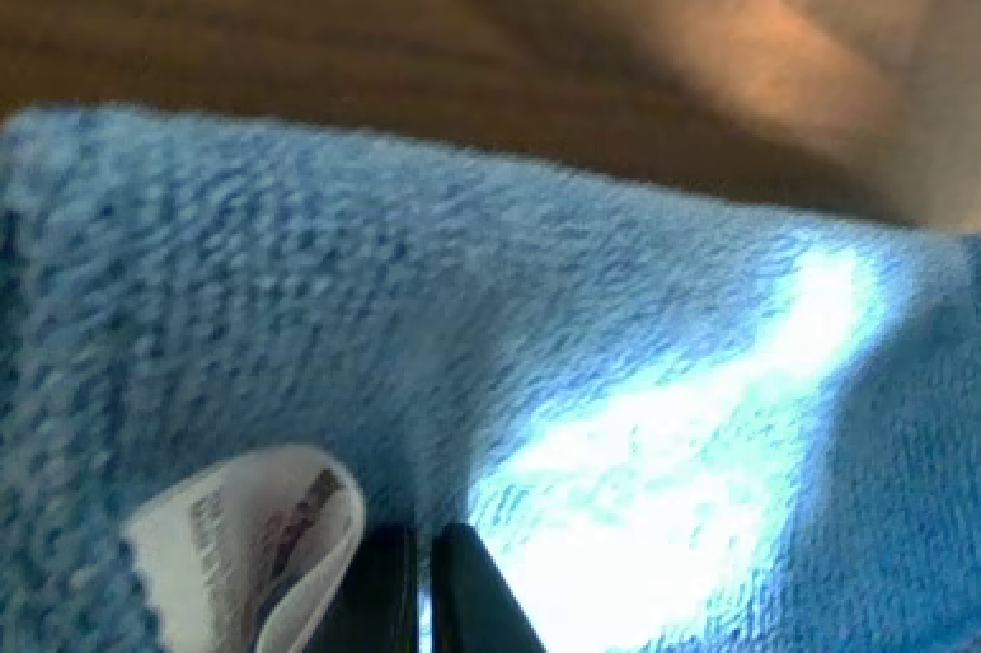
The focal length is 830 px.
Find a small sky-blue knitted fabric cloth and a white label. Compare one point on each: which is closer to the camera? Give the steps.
Small sky-blue knitted fabric cloth: pixel (814, 443), depth ≈ 12.7 cm
White label: pixel (247, 532), depth ≈ 8.3 cm
Compare the depths: 8.3 < 12.7
Closer: white label
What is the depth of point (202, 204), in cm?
7.3
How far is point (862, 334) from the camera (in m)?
0.123
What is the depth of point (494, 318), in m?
0.090
